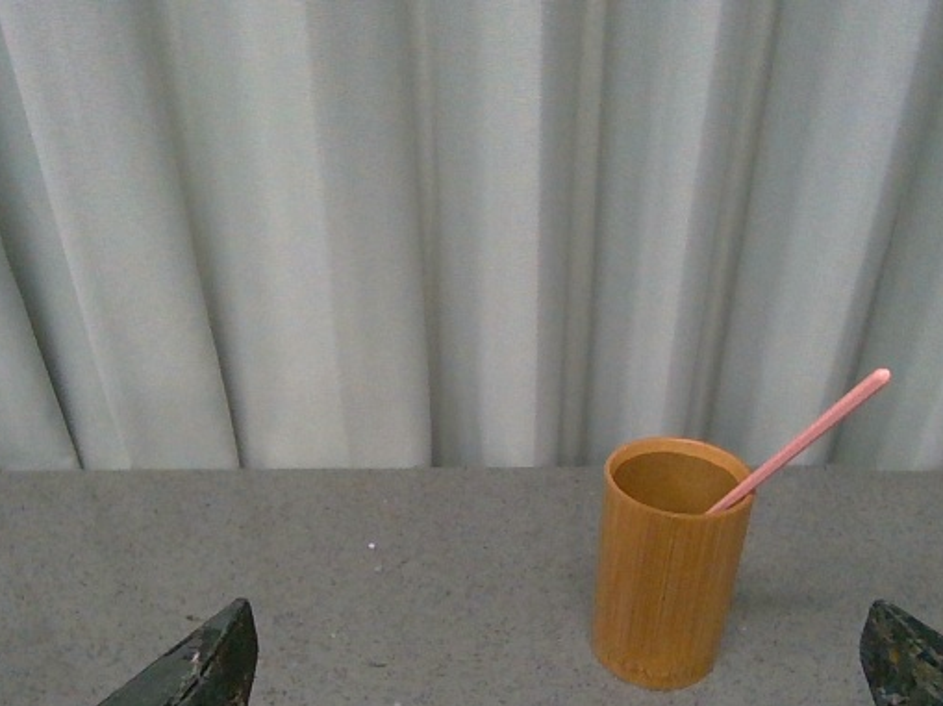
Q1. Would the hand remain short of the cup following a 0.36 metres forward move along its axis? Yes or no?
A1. No

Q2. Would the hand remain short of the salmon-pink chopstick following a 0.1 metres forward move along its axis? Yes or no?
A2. Yes

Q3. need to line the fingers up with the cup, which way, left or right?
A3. Right

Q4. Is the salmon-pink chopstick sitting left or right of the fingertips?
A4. Right

